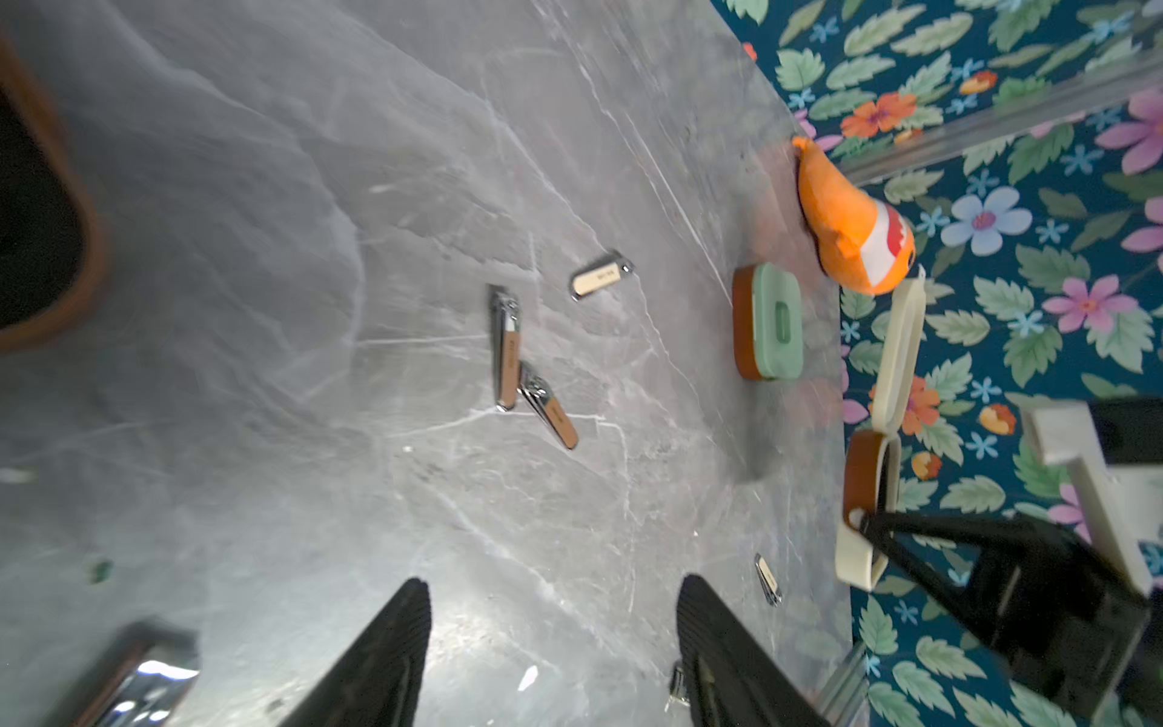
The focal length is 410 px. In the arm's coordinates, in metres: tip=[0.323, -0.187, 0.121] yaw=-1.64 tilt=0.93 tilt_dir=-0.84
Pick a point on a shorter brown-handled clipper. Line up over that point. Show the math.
Shorter brown-handled clipper: at (539, 395)
Where the gripper would land: (391, 522)
Error right in the image: about 0.075 m
Error up in the image: about 0.053 m
Image right, in the arm's axes = (cos(yaw), sin(yaw)) = (cos(-1.64), sin(-1.64)) = (-0.069, -0.998)
Image up, in the arm's axes = (-sin(yaw), cos(yaw)) = (0.998, -0.069)
Move = error right * image right + error up * image up = 0.075 * (-0.069, -0.998) + 0.053 * (0.998, -0.069) = (0.048, -0.079) m
New position = tip + move = (0.323, -0.187) + (0.048, -0.079) = (0.371, -0.266) m
Distance to move = sqrt(0.048^2 + (-0.079)^2) = 0.092 m
Lined up before moving (within 0.02 m)? 0.092 >= 0.02, so no
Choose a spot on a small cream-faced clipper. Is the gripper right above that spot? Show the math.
Small cream-faced clipper: at (611, 266)
Where the gripper would land: (391, 522)
Error right in the image: about 0.133 m
Error up in the image: about 0.137 m
Image right, in the arm's axes = (cos(yaw), sin(yaw)) = (cos(-1.64), sin(-1.64)) = (-0.069, -0.998)
Image up, in the arm's axes = (-sin(yaw), cos(yaw)) = (0.998, -0.069)
Move = error right * image right + error up * image up = 0.133 * (-0.069, -0.998) + 0.137 * (0.998, -0.069) = (0.128, -0.142) m
New position = tip + move = (0.323, -0.187) + (0.128, -0.142) = (0.451, -0.329) m
Distance to move = sqrt(0.128^2 + (-0.142)^2) = 0.191 m
Lined up (within 0.02 m)? 0.191 >= 0.02, so no
